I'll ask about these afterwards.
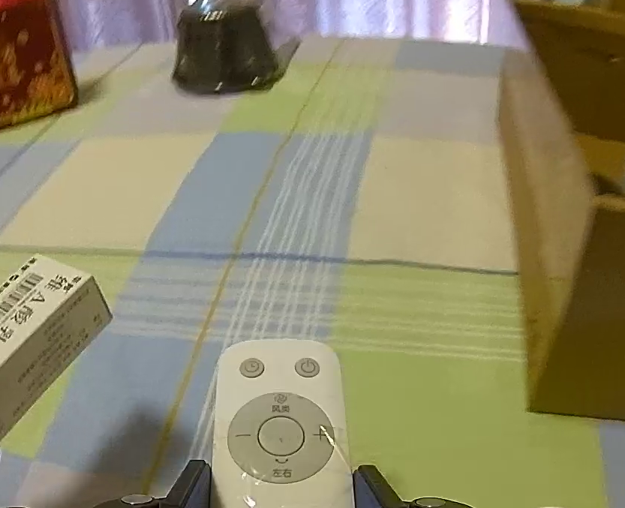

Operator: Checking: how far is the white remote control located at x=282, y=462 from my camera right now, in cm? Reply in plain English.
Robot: The depth is 13.5 cm.
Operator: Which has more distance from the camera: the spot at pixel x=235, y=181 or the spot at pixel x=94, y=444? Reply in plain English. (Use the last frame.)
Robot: The spot at pixel x=235, y=181 is deeper.
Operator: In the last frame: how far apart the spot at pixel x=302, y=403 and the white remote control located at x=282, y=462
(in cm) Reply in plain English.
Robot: About 1.9 cm.
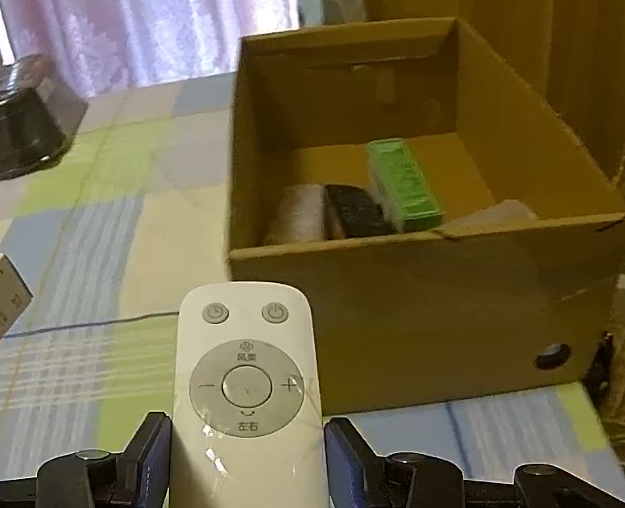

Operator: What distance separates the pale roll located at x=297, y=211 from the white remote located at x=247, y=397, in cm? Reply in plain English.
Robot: Best guess: 36.8 cm.
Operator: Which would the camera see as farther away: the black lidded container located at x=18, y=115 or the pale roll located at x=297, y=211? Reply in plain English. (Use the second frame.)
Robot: The black lidded container sits farther back.
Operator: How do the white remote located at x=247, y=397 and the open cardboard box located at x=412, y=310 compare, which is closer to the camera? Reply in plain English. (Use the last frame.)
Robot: Going with the white remote.
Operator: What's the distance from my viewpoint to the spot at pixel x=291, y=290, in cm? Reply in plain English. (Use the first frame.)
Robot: Looks like 34.8 cm.
